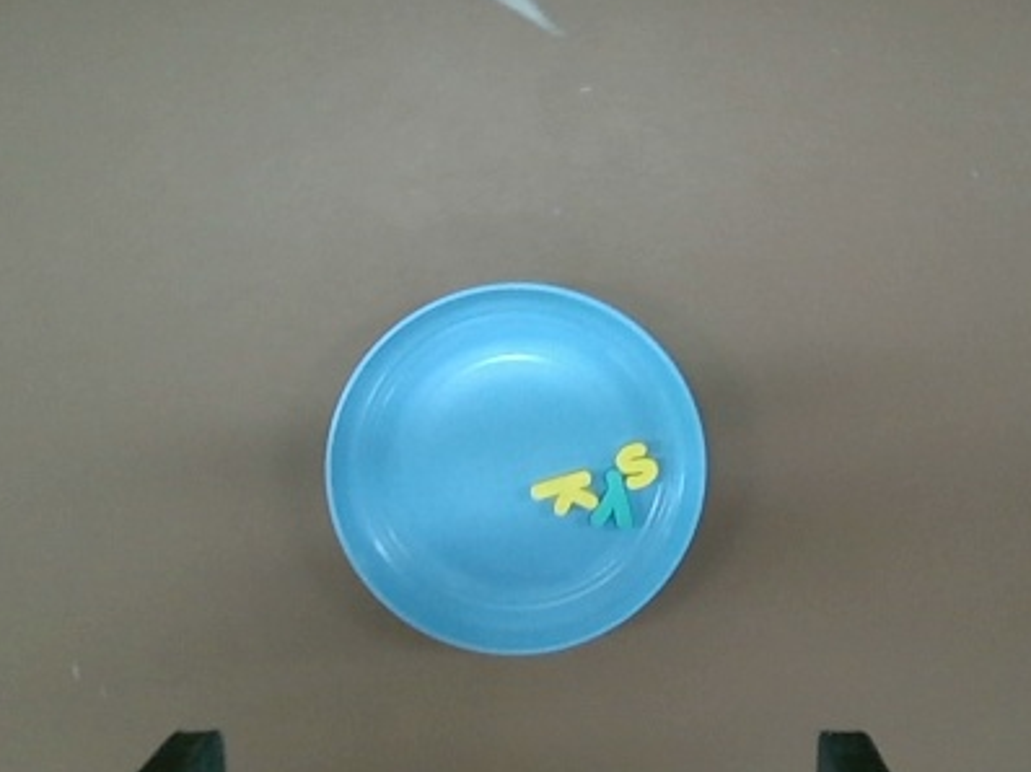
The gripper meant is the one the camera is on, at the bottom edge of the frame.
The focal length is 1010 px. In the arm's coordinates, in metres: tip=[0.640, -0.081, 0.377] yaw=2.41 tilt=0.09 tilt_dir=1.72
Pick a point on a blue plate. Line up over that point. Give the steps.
Blue plate: pixel (514, 441)
Where the gripper would land: (520, 389)
Offset right in the picture ≈ -0.004 m
Offset up in the picture ≈ -0.028 m
Picture right, in the arm's axes = (cos(yaw), sin(yaw)) = (cos(2.41), sin(2.41)) = (-0.744, 0.668)
Picture up, in the arm's axes = (-sin(yaw), cos(yaw)) = (-0.668, -0.744)
Move = offset right × picture right + offset up × picture up = -0.004 × (-0.744, 0.668) + (-0.028) × (-0.668, -0.744) = (0.022, 0.018) m
New position = tip + move = (0.640, -0.081) + (0.022, 0.018) = (0.662, -0.063) m
Length of the move = √(0.022² + 0.018²) = 0.028 m
Lined up already (within 0.02 m)? 0.028 ≥ 0.02, so no
